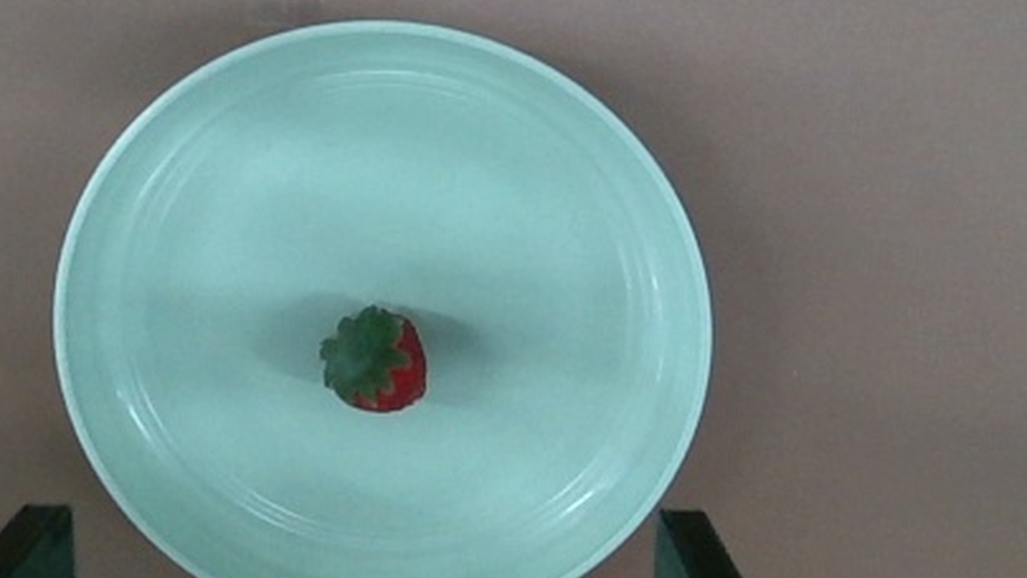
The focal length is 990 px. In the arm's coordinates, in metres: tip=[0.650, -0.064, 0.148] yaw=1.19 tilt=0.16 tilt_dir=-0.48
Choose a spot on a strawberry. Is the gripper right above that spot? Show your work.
Strawberry: at (374, 361)
Where the gripper would land: (402, 241)
Offset right in the image: about -0.009 m
Offset up in the image: about -0.029 m
Image right, in the arm's axes = (cos(yaw), sin(yaw)) = (cos(1.19), sin(1.19)) = (0.372, 0.928)
Image up, in the arm's axes = (-sin(yaw), cos(yaw)) = (-0.928, 0.372)
Move = offset right * image right + offset up * image up = -0.009 * (0.372, 0.928) + (-0.029) * (-0.928, 0.372) = (0.024, -0.019) m
New position = tip + move = (0.650, -0.064) + (0.024, -0.019) = (0.674, -0.083) m
Distance to move = sqrt(0.024^2 + (-0.019)^2) = 0.031 m
Lined up (within 0.02 m)? 0.031 >= 0.02, so no
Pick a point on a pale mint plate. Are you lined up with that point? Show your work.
Pale mint plate: at (412, 171)
Where the gripper would land: (402, 241)
Offset right in the image: about 0.003 m
Offset up in the image: about 0.023 m
Image right, in the arm's axes = (cos(yaw), sin(yaw)) = (cos(1.19), sin(1.19)) = (0.372, 0.928)
Image up, in the arm's axes = (-sin(yaw), cos(yaw)) = (-0.928, 0.372)
Move = offset right * image right + offset up * image up = 0.003 * (0.372, 0.928) + 0.023 * (-0.928, 0.372) = (-0.020, 0.011) m
New position = tip + move = (0.650, -0.064) + (-0.020, 0.011) = (0.630, -0.053) m
Distance to move = sqrt((-0.020)^2 + 0.011^2) = 0.023 m
Lined up (within 0.02 m)? 0.023 >= 0.02, so no
